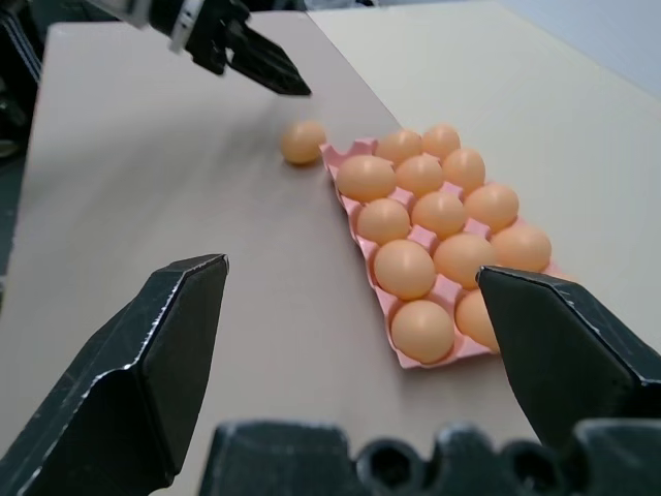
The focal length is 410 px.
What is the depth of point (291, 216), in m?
0.349
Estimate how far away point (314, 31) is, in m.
0.639
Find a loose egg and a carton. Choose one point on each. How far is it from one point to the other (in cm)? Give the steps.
Loose egg: pixel (302, 141), depth ~ 38.2 cm
Carton: pixel (421, 238), depth ~ 29.8 cm
Gap in the image plane ~ 13.0 cm
Depth gap = 38.2 - 29.8 = 8.4 cm
Straight-line distance = sqrt(gap in the image plane**2 + depth gap**2) = sqrt(13.0**2 + 8.4**2) = 15.5 cm
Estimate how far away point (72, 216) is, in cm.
33.8
